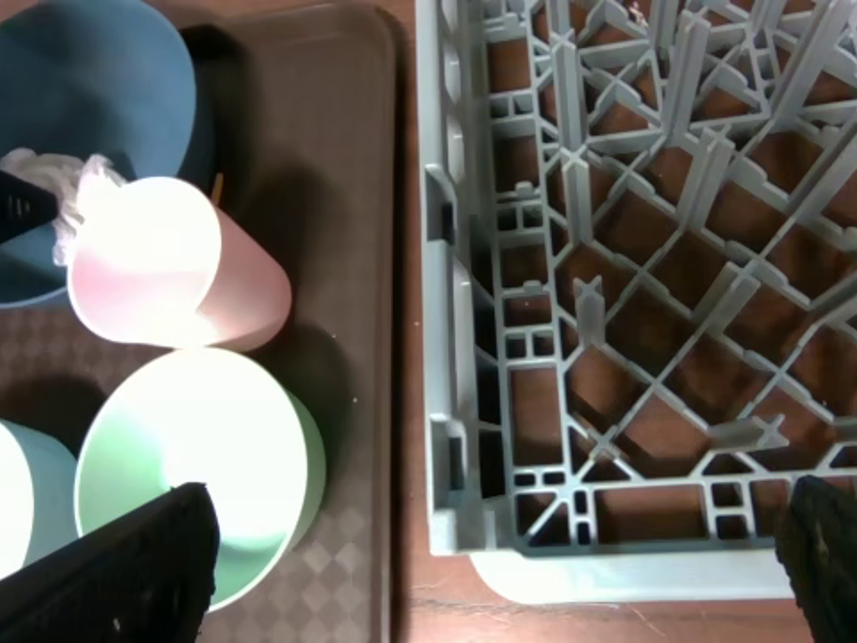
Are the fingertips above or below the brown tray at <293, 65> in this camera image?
Below.
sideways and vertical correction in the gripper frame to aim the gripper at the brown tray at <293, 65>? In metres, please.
Left 0.128 m / up 0.066 m.
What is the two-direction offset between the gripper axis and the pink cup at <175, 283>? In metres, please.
Left 0.158 m / down 0.032 m.
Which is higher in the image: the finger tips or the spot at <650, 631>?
The finger tips.
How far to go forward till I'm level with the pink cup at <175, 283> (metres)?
About 0.196 m.
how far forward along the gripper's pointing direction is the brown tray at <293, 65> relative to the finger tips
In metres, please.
About 0.330 m.
